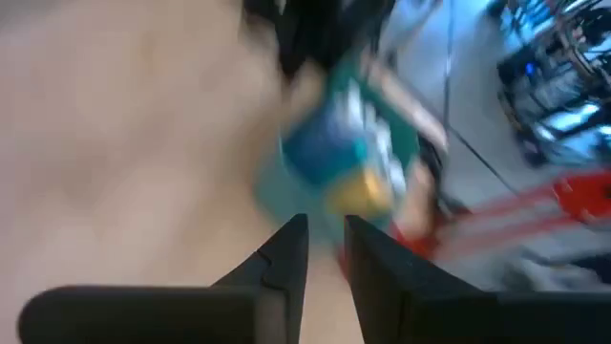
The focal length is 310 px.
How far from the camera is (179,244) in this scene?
35.8 centimetres

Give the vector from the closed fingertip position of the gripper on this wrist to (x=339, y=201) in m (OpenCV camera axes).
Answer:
(0.038, 0.018, 0.307)

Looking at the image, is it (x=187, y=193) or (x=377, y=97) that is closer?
(x=187, y=193)

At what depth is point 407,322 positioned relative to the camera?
0.201 feet

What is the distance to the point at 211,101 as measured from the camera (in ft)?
1.521

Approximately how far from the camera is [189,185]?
392 mm

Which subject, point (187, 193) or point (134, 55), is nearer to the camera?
point (187, 193)

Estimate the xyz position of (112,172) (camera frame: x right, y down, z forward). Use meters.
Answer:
(-0.215, -0.002, 0.347)

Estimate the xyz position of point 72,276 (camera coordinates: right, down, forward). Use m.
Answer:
(-0.219, 0.097, 0.291)

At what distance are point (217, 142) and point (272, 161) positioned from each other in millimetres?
120

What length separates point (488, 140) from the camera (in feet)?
10.563

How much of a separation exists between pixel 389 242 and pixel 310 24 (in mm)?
344

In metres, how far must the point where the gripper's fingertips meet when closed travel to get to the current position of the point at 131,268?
0.295

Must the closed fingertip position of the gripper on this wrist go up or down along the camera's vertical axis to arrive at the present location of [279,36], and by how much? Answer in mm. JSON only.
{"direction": "up", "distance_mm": 163}

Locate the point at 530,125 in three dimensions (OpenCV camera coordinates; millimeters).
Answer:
(2766, -589, 3727)

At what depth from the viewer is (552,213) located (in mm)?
339

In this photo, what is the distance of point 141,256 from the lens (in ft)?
1.085

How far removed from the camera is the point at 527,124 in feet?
12.314

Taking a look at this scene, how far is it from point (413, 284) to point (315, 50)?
0.377m

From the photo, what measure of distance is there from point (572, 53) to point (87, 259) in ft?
16.572

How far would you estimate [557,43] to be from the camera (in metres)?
3.859

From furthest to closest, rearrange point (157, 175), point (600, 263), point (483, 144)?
point (483, 144)
point (600, 263)
point (157, 175)

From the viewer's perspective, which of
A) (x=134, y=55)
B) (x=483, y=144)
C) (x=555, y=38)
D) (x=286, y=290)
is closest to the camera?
(x=286, y=290)

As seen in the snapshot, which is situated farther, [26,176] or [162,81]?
[162,81]

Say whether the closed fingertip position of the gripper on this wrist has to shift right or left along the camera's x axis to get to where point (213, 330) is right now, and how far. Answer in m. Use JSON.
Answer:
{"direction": "left", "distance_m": 0.021}

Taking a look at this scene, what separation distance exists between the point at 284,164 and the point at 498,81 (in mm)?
4787

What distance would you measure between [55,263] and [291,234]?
314mm
